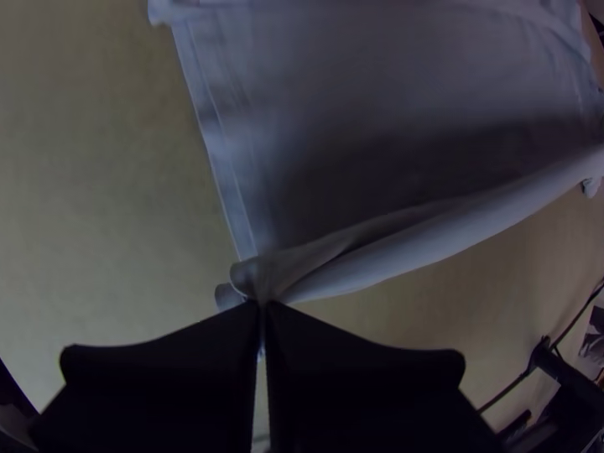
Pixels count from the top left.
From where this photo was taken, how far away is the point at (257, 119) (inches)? 6.4 inches
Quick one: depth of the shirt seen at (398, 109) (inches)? 6.9 inches
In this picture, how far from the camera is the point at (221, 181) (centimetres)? 16.6 centimetres
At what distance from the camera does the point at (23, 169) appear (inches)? 5.3 inches
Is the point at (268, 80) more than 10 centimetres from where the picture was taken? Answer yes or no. yes
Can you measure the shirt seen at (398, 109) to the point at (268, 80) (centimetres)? 8.7 centimetres
